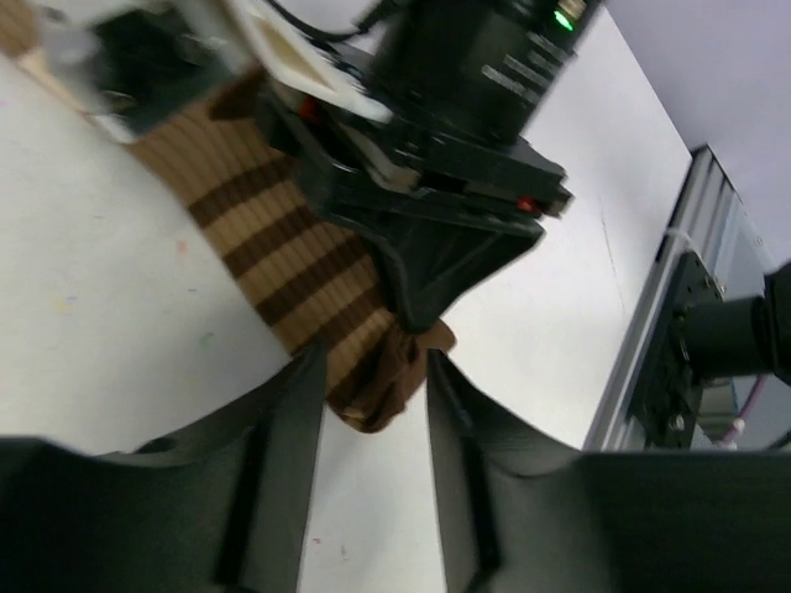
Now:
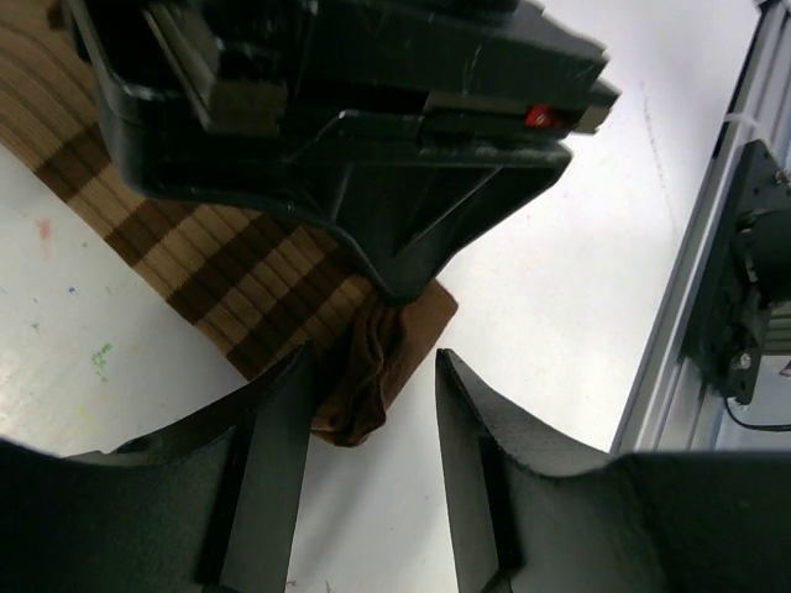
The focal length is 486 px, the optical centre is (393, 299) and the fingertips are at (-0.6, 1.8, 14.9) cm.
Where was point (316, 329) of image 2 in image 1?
[355, 342]
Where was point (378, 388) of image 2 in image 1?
[400, 386]
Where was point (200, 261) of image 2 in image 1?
[282, 282]
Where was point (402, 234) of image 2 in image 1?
[429, 274]
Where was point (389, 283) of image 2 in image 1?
[414, 312]
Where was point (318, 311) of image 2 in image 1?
[356, 330]
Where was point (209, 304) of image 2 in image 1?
[284, 313]
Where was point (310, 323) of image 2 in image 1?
[351, 337]
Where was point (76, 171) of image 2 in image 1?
[212, 210]
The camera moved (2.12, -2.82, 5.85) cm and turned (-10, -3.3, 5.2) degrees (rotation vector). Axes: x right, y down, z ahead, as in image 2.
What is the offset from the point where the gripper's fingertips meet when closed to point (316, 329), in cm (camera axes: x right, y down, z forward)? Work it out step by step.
Match in image 1: (355, 342)
Lens distortion: small
Corrected for the turn = (355, 342) rotated by (10, 3.3, -5.2) degrees = (383, 259)
Disparity in y = 259 − 329 = -70 px
Pixels from centre = 259 − 299 = -40 px
Depth = (focal length × move down − pixels from centre × move ahead) ÷ disparity = (486 × (-2.82) − (-40) × 5.85) ÷ (-70) = (-1370.52 − (-234)) ÷ (-70) = -1136.52 ÷ (-70) = 16.2 cm
Right of the camera = (x − centre x) × depth ÷ focal length = (316 − 393) × 16.2 ÷ 486 = -2.6 cm
Down from the camera = (y − centre y) × depth ÷ focal length = (329 − 299) × 16.2 ÷ 486 = 1.0 cm
From the fingertips = (right, down, depth) − fingertips = (-2.6, 1.0, 16.2) − (-0.6, 1.8, 14.9) = (-2.0, -0.8, 1.3) cm
Would the fingertips close on that exact spot? maybe
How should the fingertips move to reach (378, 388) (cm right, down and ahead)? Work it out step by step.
Match in image 1: (400, 386)
Lens distortion: small
Corrected for the turn = (400, 386) rotated by (10, 3.3, -5.2) degrees = (432, 298)
Disparity in y = 298 − 388 = -90 px
Pixels from centre = 298 − 299 = -1 px
Depth = (focal length × move down − pixels from centre × move ahead) ÷ disparity = (486 × (-2.82) − (-1) × 5.85) ÷ (-90) = (-1370.52 − (-5.85)) ÷ (-90) = -1364.67 ÷ (-90) = 15.2 cm
Right of the camera = (x − centre x) × depth ÷ focal length = (378 − 393) × 15.2 ÷ 486 = -0.5 cm
Down from the camera = (y − centre y) × depth ÷ focal length = (388 − 299) × 15.2 ÷ 486 = 2.8 cm
From the fingertips = (right, down, depth) − fingertips = (-0.5, 2.8, 15.2) − (-0.6, 1.8, 14.9) = (0.1, 1.0, 0.3) cm
Would the fingertips close on that exact spot? yes
